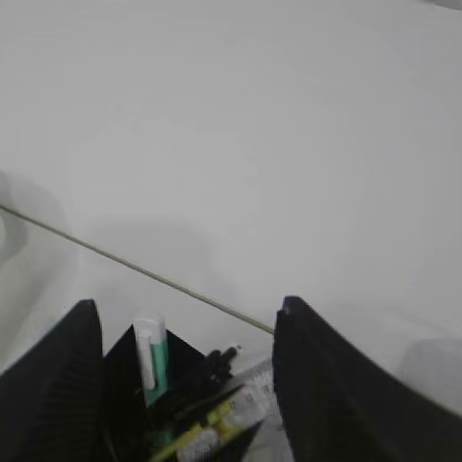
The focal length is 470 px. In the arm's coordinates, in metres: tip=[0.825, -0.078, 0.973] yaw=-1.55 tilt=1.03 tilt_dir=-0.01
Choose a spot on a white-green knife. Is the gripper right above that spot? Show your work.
White-green knife: at (151, 355)
Where the gripper would land: (172, 416)
Error right in the image ≈ -0.009 m
Error up in the image ≈ 0.025 m
Image right, in the arm's axes = (cos(yaw), sin(yaw)) = (cos(-1.55), sin(-1.55)) = (0.021, -1.000)
Image up, in the arm's axes = (-sin(yaw), cos(yaw)) = (1.000, 0.021)
Move = error right * image right + error up * image up = -0.009 * (0.021, -1.000) + 0.025 * (1.000, 0.021) = (0.025, 0.010) m
Goal = tip + move = (0.825, -0.078) + (0.025, 0.010) = (0.850, -0.068) m
Length of the move = sqrt(0.025^2 + 0.010^2) = 0.027 m
Lined up (within 0.02 m)? 0.027 >= 0.02, so no
